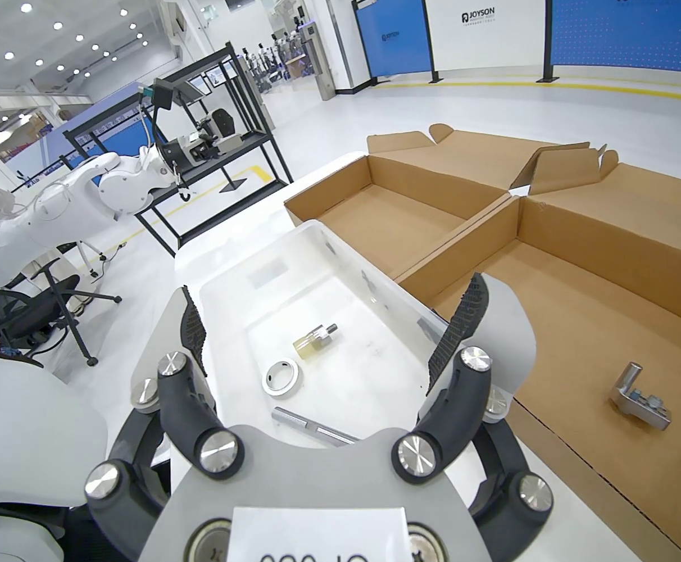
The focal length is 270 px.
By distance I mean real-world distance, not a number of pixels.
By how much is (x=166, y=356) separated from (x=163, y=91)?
529 mm

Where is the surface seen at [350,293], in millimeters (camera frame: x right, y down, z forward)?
(12, 17, 412)

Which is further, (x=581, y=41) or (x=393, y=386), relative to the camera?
(x=581, y=41)

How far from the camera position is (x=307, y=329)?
0.395 meters

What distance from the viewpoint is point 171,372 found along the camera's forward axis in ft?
0.251

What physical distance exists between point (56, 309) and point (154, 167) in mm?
1853

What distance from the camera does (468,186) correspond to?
0.397 metres

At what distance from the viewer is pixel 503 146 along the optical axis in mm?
471

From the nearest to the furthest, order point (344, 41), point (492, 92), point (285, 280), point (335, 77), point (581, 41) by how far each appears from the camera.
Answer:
point (285, 280) < point (581, 41) < point (492, 92) < point (344, 41) < point (335, 77)

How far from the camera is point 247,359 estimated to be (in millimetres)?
395

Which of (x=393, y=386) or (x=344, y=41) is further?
(x=344, y=41)

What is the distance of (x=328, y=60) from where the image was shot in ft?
12.463

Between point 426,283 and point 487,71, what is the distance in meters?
3.340

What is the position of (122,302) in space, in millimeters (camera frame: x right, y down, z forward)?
(-1669, 166, 1997)

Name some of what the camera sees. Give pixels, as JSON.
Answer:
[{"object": "grey metal bracket", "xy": [638, 397]}]

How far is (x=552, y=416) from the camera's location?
0.233 m

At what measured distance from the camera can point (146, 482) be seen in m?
0.067

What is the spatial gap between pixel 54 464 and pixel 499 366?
503mm
